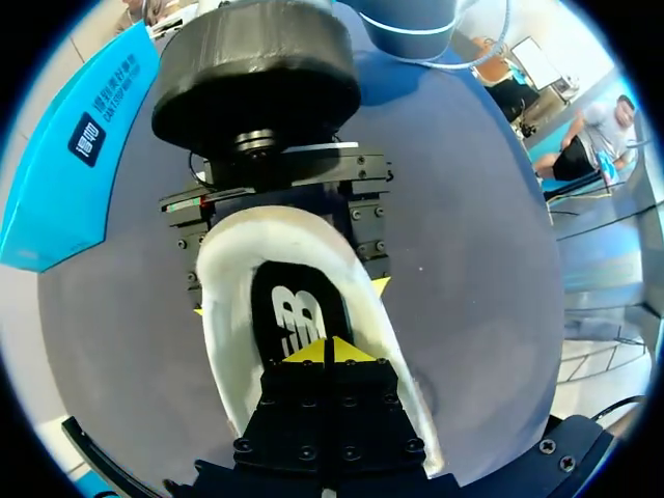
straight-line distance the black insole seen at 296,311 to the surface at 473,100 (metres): 0.423
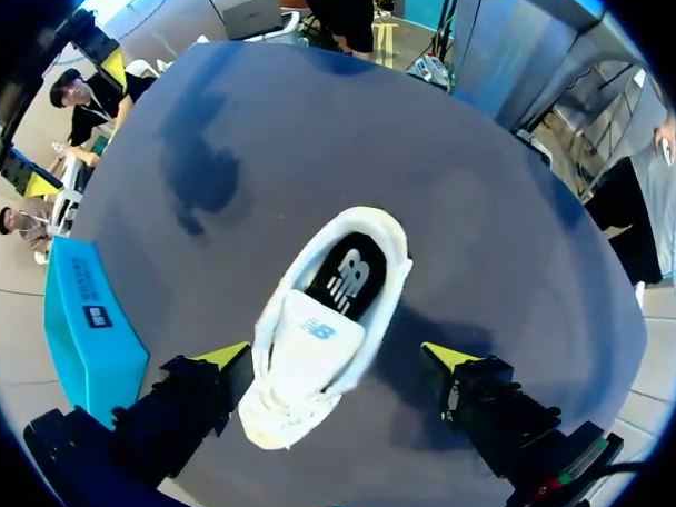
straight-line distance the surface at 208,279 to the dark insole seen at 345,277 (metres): 0.198
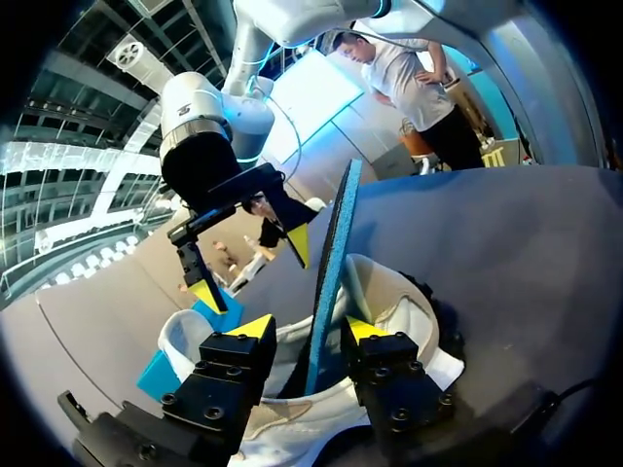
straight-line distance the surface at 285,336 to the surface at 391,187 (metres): 0.487
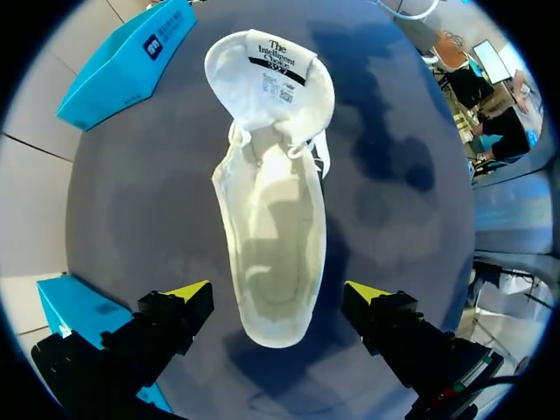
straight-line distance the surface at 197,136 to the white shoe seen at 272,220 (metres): 0.167
